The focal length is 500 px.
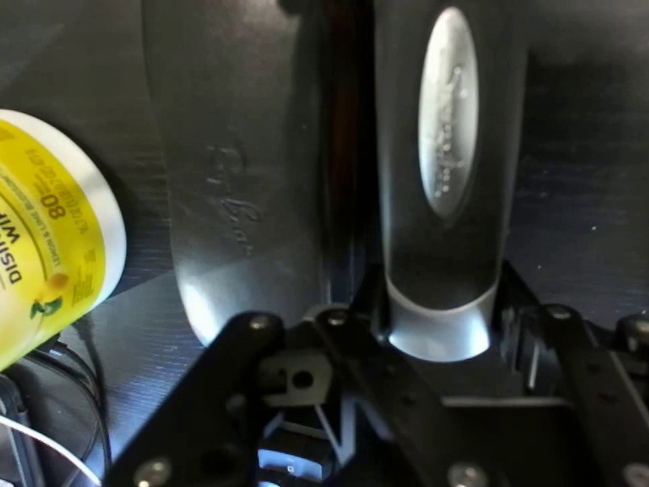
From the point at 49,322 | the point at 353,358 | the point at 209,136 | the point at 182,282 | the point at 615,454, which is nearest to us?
the point at 615,454

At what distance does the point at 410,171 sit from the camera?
127 millimetres

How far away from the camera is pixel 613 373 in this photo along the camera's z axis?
9.4 cm

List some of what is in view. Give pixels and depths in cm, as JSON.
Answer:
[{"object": "stapler", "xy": [446, 183], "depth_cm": 12.5}, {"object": "black spectacle case", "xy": [244, 169], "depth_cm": 16.4}, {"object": "wipes tub", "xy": [13, 250], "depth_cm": 18.6}]

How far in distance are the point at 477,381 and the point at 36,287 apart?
7.37 inches

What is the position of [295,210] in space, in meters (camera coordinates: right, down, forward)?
(-0.009, -0.011, 0.164)

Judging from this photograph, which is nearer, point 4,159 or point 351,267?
point 351,267

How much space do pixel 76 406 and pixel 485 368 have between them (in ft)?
0.811

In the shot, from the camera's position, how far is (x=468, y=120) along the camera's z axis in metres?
0.118

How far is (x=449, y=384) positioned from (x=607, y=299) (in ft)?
0.255

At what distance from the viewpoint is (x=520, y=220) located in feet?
0.621

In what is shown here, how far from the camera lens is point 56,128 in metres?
0.237

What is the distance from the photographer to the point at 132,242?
0.250 meters

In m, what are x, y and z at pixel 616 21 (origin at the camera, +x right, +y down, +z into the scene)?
(0.094, -0.071, 0.156)

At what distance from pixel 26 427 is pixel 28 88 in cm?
20.4

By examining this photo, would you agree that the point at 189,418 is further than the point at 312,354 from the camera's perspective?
No

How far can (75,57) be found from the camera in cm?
22.0

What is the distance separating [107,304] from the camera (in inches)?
10.73
